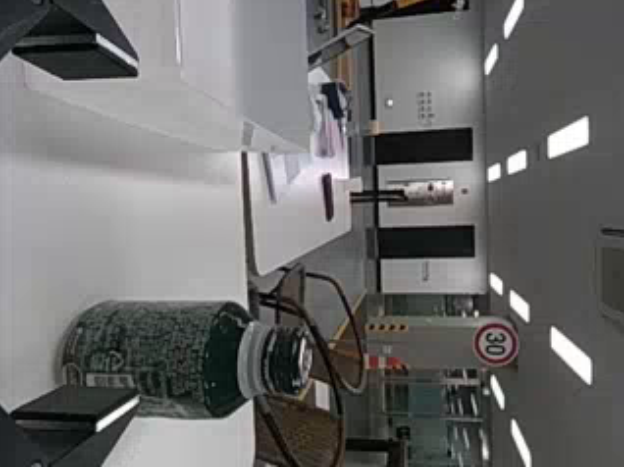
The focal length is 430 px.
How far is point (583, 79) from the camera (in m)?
4.168
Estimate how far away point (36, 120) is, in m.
0.227
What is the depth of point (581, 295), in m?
4.310
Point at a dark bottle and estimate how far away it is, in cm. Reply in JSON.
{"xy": [189, 352], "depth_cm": 22.3}
